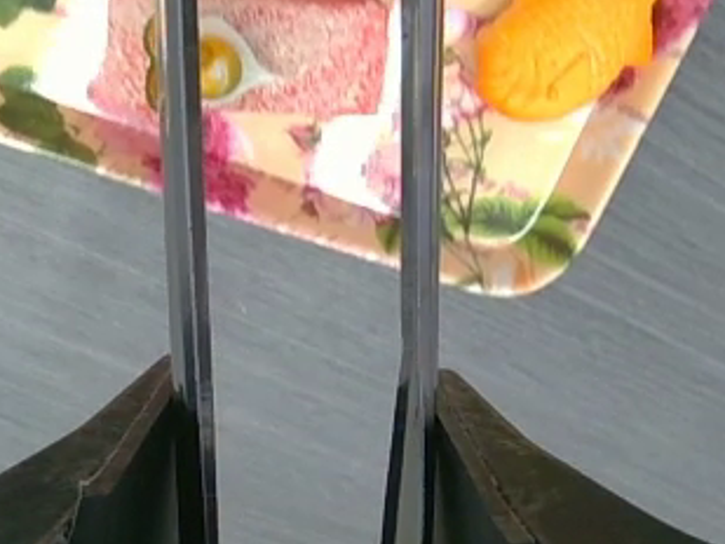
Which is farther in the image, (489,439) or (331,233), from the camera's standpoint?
(331,233)

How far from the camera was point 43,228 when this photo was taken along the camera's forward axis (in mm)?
256

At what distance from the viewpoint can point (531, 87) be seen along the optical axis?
0.241 metres

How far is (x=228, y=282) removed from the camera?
10.70 inches

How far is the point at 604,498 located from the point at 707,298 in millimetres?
229

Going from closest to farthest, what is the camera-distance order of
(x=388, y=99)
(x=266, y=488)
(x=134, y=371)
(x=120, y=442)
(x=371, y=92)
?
(x=120, y=442), (x=371, y=92), (x=388, y=99), (x=134, y=371), (x=266, y=488)

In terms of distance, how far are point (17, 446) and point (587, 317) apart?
7.26 inches

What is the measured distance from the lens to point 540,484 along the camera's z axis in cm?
9.3

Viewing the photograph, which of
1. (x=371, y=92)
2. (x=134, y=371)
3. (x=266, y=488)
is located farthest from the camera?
(x=266, y=488)

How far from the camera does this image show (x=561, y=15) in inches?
9.33

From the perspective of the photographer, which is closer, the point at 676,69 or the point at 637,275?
the point at 676,69

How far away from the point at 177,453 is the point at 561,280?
18.7 centimetres

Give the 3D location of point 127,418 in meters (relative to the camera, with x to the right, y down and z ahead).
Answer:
(-0.029, 0.018, 0.112)

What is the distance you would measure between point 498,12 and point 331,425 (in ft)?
0.450

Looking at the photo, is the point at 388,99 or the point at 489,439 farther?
the point at 388,99

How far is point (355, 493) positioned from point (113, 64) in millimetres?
161

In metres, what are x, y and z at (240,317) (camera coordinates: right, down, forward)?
(-0.037, 0.014, 0.277)

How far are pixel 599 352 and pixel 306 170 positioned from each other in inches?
4.61

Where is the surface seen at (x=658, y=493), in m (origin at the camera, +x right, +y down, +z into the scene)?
(0.105, 0.079, 0.332)

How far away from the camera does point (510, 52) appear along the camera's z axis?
23.9 cm

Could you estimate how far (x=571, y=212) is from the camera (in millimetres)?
268

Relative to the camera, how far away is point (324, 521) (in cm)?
31.2

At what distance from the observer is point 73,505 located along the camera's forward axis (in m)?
0.085
